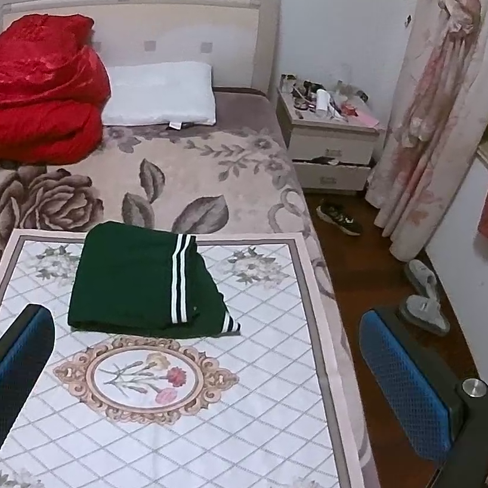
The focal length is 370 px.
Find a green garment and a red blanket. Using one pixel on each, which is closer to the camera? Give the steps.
Green garment: pixel (120, 288), depth ~ 95.9 cm
Red blanket: pixel (28, 94), depth ~ 125.1 cm
Compare the depths: 95.9 < 125.1
Closer: green garment
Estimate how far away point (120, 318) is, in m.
0.89
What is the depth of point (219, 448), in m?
0.68
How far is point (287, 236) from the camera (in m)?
1.16
